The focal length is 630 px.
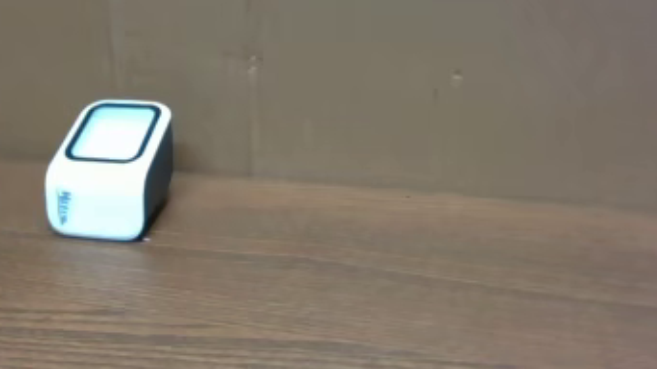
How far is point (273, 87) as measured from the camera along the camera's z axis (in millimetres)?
612

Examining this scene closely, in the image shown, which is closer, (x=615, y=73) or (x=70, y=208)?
(x=70, y=208)

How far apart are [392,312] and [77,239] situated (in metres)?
0.272

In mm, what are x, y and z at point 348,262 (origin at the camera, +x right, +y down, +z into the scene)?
(14, 62, 501)

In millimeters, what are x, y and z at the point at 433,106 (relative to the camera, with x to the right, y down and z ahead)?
(94, -72, 599)

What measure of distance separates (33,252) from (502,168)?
0.430 m

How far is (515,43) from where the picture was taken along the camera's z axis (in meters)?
0.567

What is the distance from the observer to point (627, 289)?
1.596 ft

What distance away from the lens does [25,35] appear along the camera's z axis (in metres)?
0.627

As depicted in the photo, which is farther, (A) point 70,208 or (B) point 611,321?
(A) point 70,208

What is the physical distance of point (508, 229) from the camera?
567 millimetres

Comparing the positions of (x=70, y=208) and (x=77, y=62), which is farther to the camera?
(x=77, y=62)

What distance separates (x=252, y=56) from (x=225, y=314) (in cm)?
27.7

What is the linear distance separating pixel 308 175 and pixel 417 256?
0.171m

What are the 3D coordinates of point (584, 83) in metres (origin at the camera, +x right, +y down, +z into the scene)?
(0.218, -0.087, 0.573)

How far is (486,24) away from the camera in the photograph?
0.564 metres

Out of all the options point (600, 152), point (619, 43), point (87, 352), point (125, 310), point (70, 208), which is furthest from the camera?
point (600, 152)

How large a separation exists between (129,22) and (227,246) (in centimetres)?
26.0

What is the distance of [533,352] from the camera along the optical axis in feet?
1.343

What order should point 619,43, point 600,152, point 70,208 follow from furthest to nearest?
point 600,152 → point 619,43 → point 70,208

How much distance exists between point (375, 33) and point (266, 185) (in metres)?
0.181

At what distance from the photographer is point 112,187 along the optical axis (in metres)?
0.494

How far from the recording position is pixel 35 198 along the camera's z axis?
58.1cm
